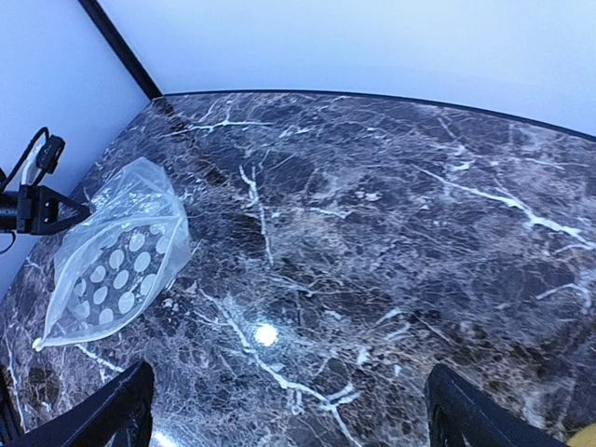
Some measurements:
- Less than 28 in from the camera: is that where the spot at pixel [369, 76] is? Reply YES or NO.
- YES
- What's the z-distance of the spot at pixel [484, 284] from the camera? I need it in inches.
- 9 in
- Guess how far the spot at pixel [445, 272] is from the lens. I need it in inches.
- 10 in
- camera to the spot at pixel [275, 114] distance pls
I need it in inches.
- 19 in
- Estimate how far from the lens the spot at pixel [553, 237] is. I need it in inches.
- 9 in
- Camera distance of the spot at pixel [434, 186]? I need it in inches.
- 12 in
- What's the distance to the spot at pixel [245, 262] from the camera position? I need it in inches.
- 13 in
